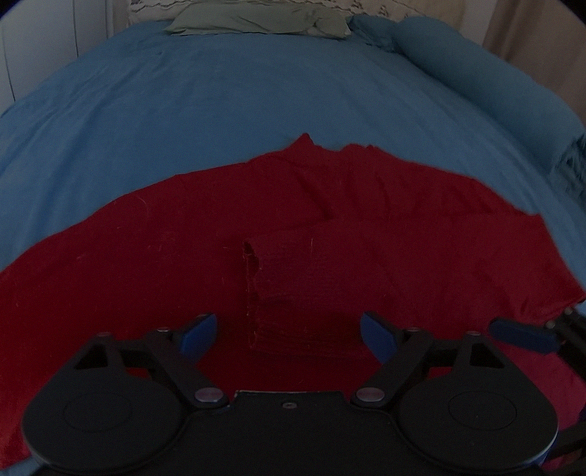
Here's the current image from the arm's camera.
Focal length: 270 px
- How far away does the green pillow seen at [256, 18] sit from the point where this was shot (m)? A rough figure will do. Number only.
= 0.65
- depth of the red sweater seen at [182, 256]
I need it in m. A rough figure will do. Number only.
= 0.15
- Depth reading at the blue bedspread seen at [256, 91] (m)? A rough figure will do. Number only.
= 0.30
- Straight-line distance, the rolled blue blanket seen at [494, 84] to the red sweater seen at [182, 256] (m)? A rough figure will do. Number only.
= 0.77
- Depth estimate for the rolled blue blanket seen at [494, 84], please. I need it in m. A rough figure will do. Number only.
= 0.44
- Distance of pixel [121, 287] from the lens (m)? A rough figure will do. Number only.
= 0.13
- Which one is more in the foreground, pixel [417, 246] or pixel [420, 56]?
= pixel [417, 246]
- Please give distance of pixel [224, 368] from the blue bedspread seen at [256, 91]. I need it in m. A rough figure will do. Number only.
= 0.32
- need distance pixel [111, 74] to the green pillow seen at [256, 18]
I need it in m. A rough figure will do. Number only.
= 0.60
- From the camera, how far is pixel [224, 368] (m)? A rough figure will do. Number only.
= 0.12
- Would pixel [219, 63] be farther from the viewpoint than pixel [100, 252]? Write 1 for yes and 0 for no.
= 1
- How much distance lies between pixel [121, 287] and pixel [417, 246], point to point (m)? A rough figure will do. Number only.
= 0.19
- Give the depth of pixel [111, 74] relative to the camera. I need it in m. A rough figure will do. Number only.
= 0.33
